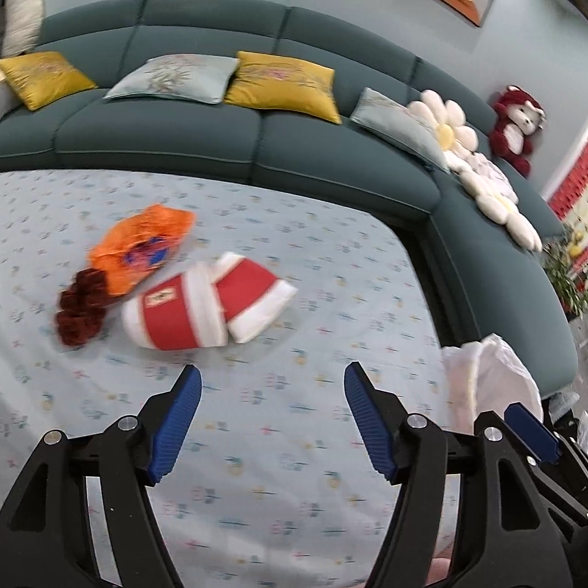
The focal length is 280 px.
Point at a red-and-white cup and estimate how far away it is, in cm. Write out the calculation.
Pixel: (178, 313)
Endpoints: (162, 282), (182, 349)
Size in pixels = sqrt((182 - 162)**2 + (349 - 282)**2) = 70 px
Actual size ~ 6.4 cm
Distance from the camera = focal length * actual size / size in pixels = 280 * 6.4 / 70 = 25.6 cm
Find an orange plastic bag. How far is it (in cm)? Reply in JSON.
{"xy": [140, 244], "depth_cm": 32.1}
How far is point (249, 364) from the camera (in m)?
0.280
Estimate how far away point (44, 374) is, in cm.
20.6
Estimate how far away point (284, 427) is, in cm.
24.8
